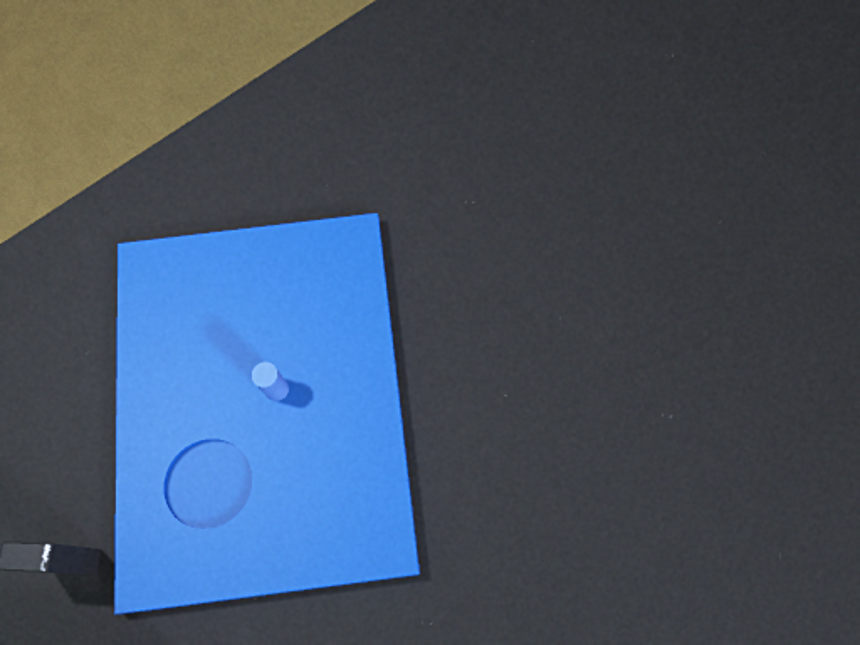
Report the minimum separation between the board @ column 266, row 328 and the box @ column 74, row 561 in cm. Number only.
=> 1.2
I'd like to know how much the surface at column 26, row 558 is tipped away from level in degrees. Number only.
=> 0
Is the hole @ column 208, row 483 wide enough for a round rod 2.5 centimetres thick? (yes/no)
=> yes
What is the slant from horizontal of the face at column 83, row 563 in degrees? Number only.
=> 90
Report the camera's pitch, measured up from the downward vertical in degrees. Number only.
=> 19
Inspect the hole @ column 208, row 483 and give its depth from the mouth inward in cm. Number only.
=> 0.4
